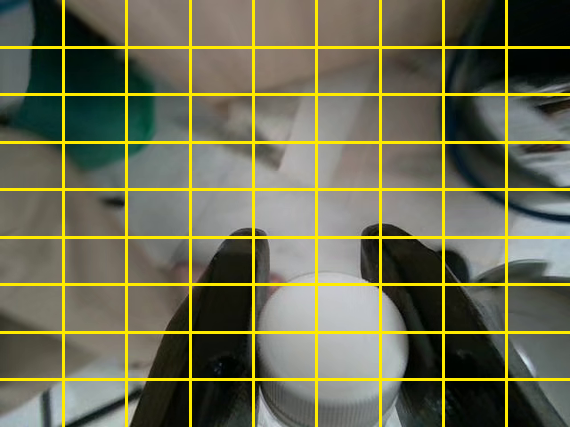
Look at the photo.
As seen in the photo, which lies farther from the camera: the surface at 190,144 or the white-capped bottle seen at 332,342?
the surface at 190,144
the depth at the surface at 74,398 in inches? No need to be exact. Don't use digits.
thirty-three inches
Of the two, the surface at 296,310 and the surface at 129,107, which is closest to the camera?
the surface at 296,310
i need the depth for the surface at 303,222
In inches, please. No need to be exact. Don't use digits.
twenty-seven inches
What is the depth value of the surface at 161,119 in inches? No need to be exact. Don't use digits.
thirty-three inches
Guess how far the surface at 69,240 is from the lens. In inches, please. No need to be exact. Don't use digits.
twelve inches
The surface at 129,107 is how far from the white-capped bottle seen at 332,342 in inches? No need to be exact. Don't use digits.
thirty-four inches
